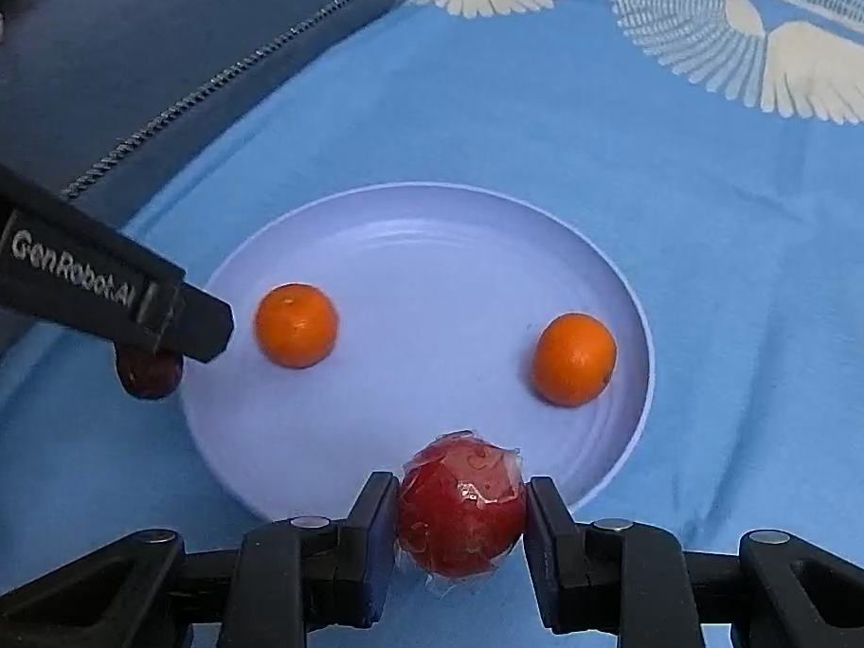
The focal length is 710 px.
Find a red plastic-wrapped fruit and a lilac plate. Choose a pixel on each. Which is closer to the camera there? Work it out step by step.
Red plastic-wrapped fruit: pixel (460, 513), depth ≈ 12.7 cm
Lilac plate: pixel (445, 283), depth ≈ 33.5 cm
Depths: 12.7 < 33.5
Closer to the camera: red plastic-wrapped fruit
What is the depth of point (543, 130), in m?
0.436
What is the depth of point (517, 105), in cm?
45.2
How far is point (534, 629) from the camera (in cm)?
23.4
